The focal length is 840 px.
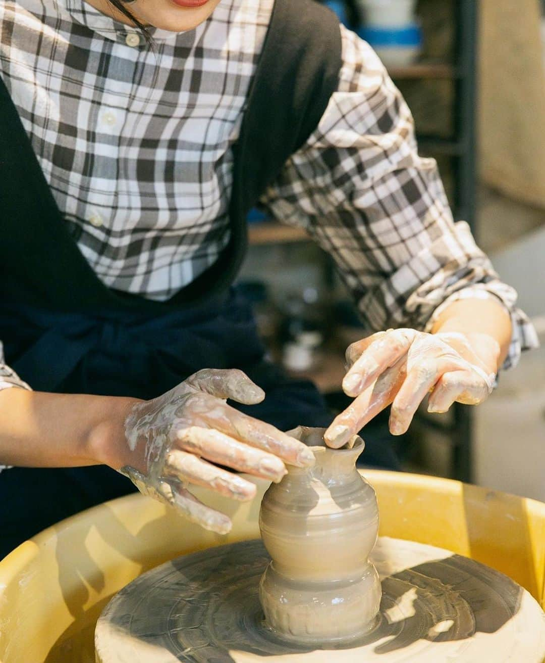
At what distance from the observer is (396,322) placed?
3.98 feet

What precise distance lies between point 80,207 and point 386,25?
131 cm

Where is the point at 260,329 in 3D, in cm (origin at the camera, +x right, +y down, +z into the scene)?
(-4, -1, 243)

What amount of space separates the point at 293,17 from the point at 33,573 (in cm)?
72

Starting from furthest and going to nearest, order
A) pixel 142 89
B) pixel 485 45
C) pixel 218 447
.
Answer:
pixel 485 45 → pixel 142 89 → pixel 218 447

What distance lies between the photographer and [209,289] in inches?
45.3

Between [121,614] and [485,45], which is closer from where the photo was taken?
[121,614]

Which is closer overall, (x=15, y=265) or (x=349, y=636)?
(x=349, y=636)

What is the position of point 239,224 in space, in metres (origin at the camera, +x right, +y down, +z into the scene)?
(-0.04, -0.14, 1.11)

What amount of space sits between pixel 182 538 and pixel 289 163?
52 centimetres

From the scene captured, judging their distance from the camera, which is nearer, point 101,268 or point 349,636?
point 349,636

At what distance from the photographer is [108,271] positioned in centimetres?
109

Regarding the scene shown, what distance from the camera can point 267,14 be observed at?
3.42 ft

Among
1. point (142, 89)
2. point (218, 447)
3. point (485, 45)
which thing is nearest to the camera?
point (218, 447)

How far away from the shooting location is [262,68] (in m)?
1.03

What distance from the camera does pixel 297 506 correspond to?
78cm

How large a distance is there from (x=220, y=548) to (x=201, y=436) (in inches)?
10.7

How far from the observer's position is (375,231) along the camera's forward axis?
118 centimetres

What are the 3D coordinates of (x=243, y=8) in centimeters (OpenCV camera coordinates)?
(-4, -40, 103)

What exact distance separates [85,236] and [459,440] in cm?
141

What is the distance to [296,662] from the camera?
2.45 feet

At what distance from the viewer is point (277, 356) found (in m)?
2.38

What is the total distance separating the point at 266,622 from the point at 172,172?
0.55 metres
